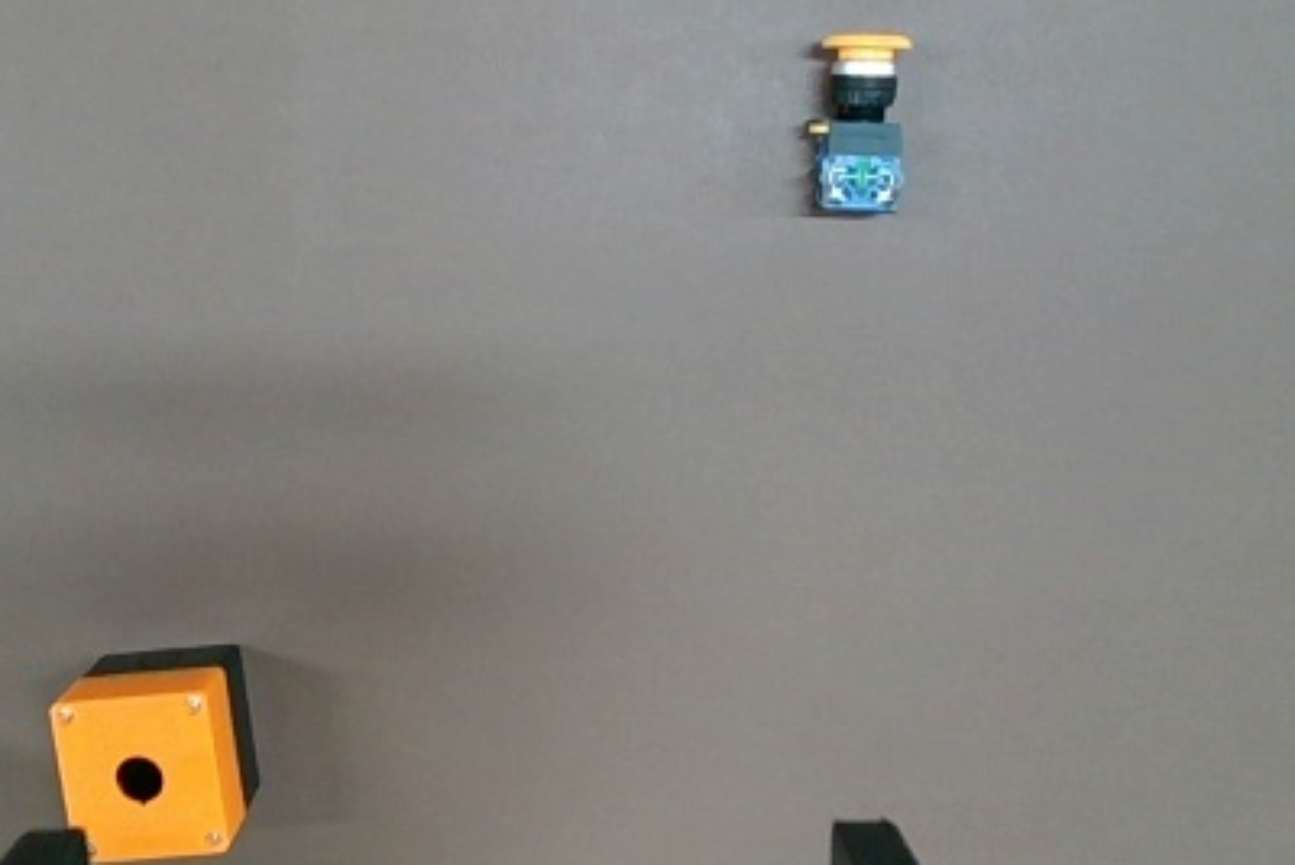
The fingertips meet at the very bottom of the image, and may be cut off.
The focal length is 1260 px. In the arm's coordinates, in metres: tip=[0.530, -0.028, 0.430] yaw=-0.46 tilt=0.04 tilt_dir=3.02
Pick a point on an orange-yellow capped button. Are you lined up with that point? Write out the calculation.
Orange-yellow capped button: at (866, 127)
Going straight down, the gripper lands at: (550, 396)
Offset right in the picture ≈ 0.139 m
Offset up in the picture ≈ 0.120 m
Picture right, in the arm's axes = (cos(yaw), sin(yaw)) = (cos(-0.46), sin(-0.46)) = (0.896, -0.444)
Picture up, in the arm's axes = (-sin(yaw), cos(yaw)) = (0.444, 0.896)
Move = offset right × picture right + offset up × picture up = 0.139 × (0.896, -0.444) + 0.120 × (0.444, 0.896) = (0.178, 0.046) m
New position = tip + move = (0.530, -0.028) + (0.178, 0.046) = (0.708, 0.018) m
Distance to move = √(0.178² + 0.046²) = 0.184 m
Lined up (within 0.02 m)? 0.184 ≥ 0.02, so no
